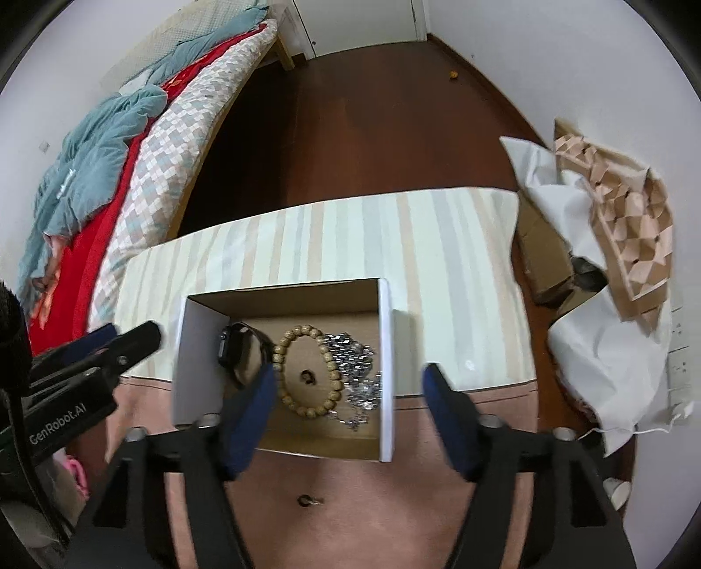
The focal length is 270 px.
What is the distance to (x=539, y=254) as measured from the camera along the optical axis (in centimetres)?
51.8

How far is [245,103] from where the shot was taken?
132.6 cm

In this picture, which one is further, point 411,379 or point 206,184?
point 206,184

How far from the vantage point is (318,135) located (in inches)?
39.59

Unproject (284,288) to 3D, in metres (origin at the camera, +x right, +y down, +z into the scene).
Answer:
(-0.047, -0.007, 0.197)

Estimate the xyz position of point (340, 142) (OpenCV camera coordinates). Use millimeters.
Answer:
(-31, -620, 958)

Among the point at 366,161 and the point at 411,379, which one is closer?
the point at 411,379

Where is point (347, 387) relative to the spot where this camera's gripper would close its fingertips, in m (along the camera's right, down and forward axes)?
(-0.002, 0.042, 0.096)

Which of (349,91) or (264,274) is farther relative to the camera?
(349,91)

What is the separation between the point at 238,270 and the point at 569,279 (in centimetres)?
61.3

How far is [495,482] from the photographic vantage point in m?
0.05

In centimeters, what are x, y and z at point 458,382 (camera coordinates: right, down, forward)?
(9.3, 7.2, 20.8)

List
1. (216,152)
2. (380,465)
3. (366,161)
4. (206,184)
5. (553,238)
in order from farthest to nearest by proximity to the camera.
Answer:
1. (216,152)
2. (206,184)
3. (366,161)
4. (553,238)
5. (380,465)

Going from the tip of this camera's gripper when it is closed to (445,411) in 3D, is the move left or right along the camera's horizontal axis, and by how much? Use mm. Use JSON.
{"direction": "right", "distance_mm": 32}

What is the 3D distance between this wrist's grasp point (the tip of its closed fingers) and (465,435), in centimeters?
7.1

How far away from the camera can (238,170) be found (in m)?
1.04

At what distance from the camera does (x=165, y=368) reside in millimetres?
276

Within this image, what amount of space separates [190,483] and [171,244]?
40.4 centimetres

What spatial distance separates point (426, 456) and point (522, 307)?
167 millimetres

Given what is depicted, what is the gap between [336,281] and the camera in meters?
0.19

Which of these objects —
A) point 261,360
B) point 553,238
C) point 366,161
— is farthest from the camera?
point 366,161

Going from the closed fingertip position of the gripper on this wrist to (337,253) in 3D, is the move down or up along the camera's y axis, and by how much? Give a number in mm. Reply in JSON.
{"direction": "up", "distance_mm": 81}

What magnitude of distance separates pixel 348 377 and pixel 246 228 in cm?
21.7

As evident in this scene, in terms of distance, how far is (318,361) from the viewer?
0.788 ft

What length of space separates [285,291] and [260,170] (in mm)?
1011

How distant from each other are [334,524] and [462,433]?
21.1cm

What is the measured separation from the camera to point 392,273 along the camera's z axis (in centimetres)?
25.4
